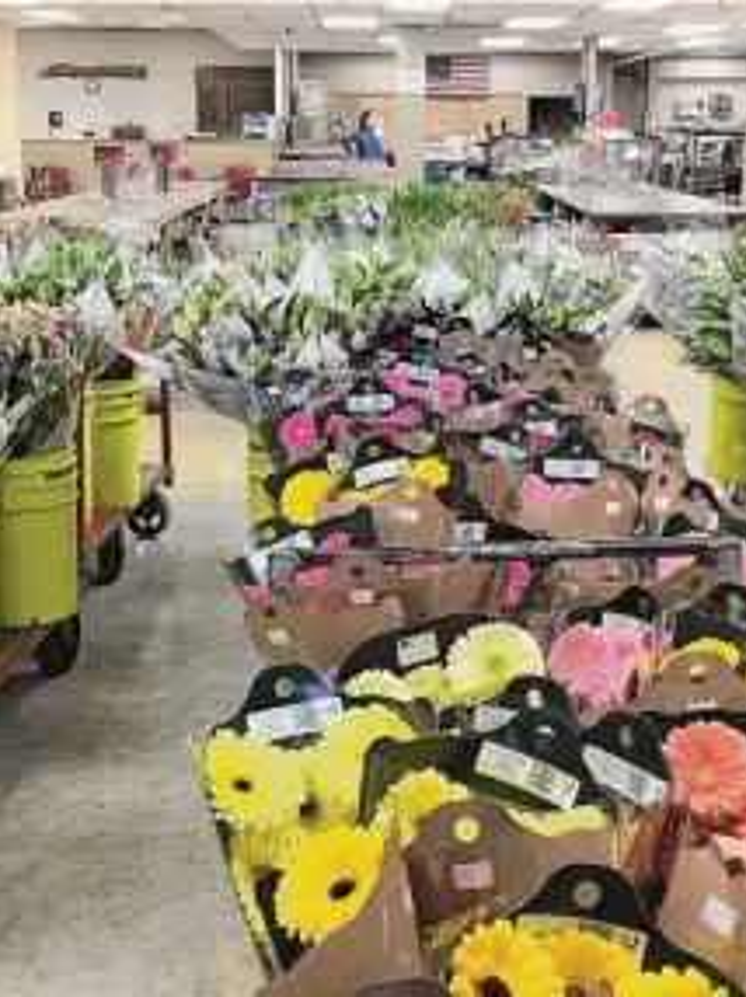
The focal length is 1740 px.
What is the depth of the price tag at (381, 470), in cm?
298.0
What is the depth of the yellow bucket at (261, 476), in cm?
427.5
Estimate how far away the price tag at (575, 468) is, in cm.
294.0
